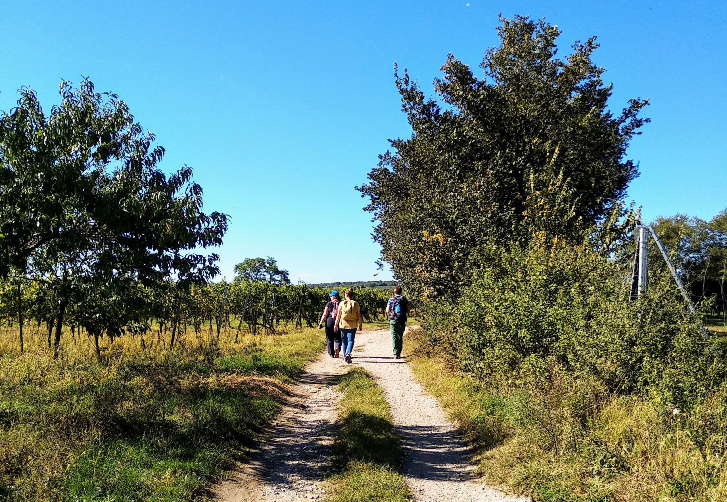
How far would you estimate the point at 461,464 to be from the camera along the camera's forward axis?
476 cm

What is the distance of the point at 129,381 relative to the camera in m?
6.20

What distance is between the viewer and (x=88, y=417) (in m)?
4.58

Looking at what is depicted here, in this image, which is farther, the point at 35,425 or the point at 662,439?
the point at 35,425

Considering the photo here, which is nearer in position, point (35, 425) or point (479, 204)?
point (35, 425)

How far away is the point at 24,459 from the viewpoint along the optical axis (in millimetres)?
3656

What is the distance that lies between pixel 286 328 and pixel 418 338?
10.6 metres

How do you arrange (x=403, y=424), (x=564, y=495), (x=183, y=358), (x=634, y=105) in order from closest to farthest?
(x=564, y=495) < (x=403, y=424) < (x=183, y=358) < (x=634, y=105)

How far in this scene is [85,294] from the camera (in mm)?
6098

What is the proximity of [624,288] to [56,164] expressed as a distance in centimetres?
722

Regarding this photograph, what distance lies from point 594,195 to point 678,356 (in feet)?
29.0

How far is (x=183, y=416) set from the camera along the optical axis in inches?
210

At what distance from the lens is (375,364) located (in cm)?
1080

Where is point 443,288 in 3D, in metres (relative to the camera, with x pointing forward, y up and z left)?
(10.11, -0.96, -2.02)

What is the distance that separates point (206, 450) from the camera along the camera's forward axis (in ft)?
15.2

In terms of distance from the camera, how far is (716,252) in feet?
21.4

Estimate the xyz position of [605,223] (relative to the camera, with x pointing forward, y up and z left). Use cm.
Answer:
(849, 59, -515)

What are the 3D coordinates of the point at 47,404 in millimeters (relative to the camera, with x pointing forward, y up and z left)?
(4938, -1899, 3905)

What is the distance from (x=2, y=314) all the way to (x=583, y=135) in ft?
54.7

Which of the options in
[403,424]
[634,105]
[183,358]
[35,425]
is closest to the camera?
[35,425]

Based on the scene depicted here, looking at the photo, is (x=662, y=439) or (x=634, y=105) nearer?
(x=662, y=439)

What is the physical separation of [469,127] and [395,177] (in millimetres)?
8131

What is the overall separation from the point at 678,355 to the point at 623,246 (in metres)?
4.62
